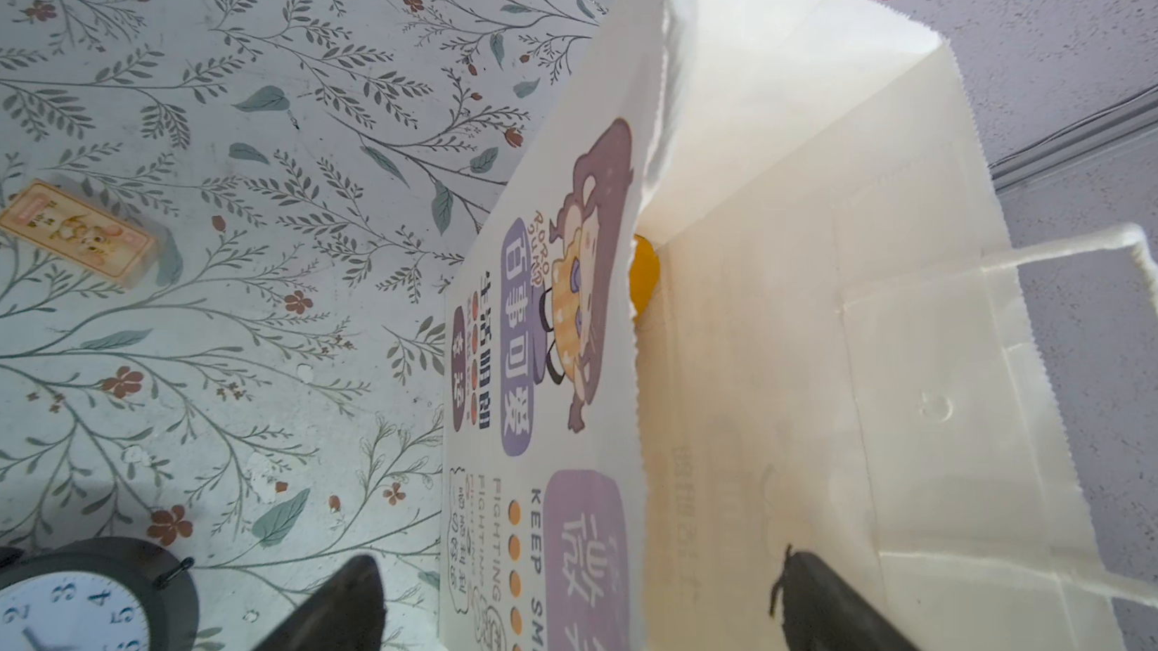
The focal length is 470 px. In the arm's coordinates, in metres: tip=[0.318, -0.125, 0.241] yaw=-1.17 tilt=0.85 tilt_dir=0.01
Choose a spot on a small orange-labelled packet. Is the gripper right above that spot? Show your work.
Small orange-labelled packet: pixel (74, 240)
Where the gripper would land: (584, 584)
Gap right in the image ≈ -0.197 m
Gap up in the image ≈ 0.132 m
Image right, in the arm's axes = (cos(yaw), sin(yaw)) = (cos(-1.17), sin(-1.17)) = (0.390, -0.921)
Image up, in the arm's axes = (-sin(yaw), cos(yaw)) = (0.921, 0.390)
Move = gap right × image right + gap up × image up = -0.197 × (0.390, -0.921) + 0.132 × (0.921, 0.390) = (0.045, 0.233) m
Goal = tip + move = (0.318, -0.125) + (0.045, 0.233) = (0.363, 0.108) m
Distance to move = √(0.045² + 0.233²) = 0.237 m
Lined up (within 0.02 m)? 0.237 ≥ 0.02, so no
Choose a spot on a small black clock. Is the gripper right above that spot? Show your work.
Small black clock: pixel (49, 647)
Where the gripper would land: (584, 584)
Gap right in the image ≈ -0.160 m
Gap up in the image ≈ -0.046 m
Image right, in the arm's axes = (cos(yaw), sin(yaw)) = (cos(-1.17), sin(-1.17)) = (0.390, -0.921)
Image up, in the arm's axes = (-sin(yaw), cos(yaw)) = (0.921, 0.390)
Move = gap right × image right + gap up × image up = -0.160 × (0.390, -0.921) + (-0.046) × (0.921, 0.390) = (-0.105, 0.129) m
Goal = tip + move = (0.318, -0.125) + (-0.105, 0.129) = (0.213, 0.004) m
Distance to move = √((-0.105)² + 0.129²) = 0.166 m
Lined up (within 0.02 m)? 0.166 ≥ 0.02, so no
